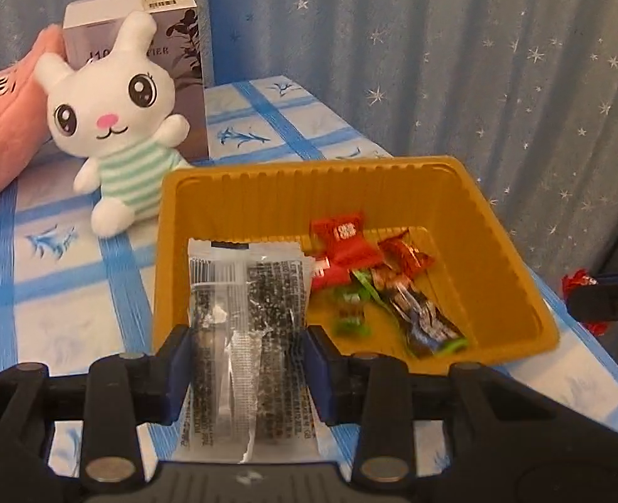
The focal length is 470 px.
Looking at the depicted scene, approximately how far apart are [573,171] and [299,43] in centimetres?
80.2

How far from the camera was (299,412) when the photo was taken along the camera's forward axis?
14.4cm

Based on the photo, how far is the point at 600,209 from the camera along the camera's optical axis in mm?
1091

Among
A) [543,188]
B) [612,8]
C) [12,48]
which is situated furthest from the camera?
[543,188]

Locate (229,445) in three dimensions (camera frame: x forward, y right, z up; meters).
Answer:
(0.139, -0.024, -0.062)

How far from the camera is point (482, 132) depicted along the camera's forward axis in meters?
0.909

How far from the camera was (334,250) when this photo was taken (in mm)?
395

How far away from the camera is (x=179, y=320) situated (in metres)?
0.296

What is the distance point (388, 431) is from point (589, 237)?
133.3cm

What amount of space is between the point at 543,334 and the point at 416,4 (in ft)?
1.878

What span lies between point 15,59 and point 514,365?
763mm

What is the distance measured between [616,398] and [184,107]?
50.9 cm

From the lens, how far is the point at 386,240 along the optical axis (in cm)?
41.9

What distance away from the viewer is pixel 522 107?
2.907 feet

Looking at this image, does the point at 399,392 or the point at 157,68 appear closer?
the point at 399,392

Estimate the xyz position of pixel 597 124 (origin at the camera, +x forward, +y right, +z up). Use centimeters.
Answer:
(95.4, 71.4, 28.9)

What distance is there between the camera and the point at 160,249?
12.68 inches

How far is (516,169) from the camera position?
39.78 inches

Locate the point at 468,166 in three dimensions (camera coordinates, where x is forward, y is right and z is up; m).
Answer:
(0.957, 0.346, 0.178)

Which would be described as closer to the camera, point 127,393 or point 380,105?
point 127,393

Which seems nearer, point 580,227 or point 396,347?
point 396,347

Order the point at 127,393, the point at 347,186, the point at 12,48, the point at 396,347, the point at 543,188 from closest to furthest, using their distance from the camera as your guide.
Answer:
1. the point at 127,393
2. the point at 396,347
3. the point at 347,186
4. the point at 12,48
5. the point at 543,188

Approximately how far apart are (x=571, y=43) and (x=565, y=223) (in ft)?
1.715
